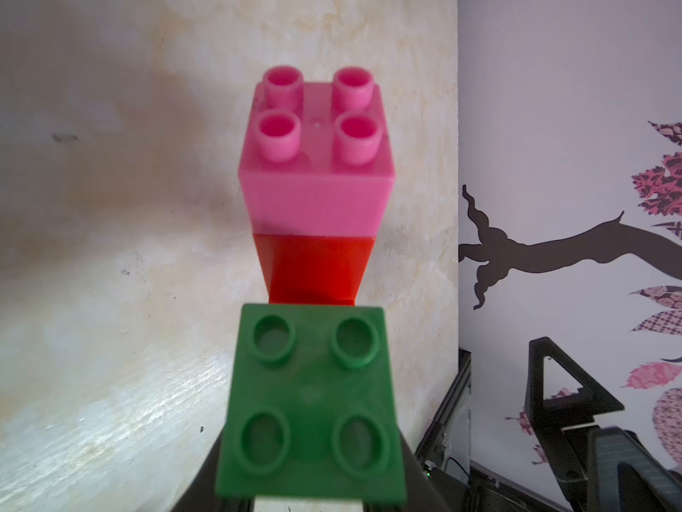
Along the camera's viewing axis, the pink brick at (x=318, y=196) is 6.3 cm out.
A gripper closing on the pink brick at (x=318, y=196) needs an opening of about 3.2 cm.
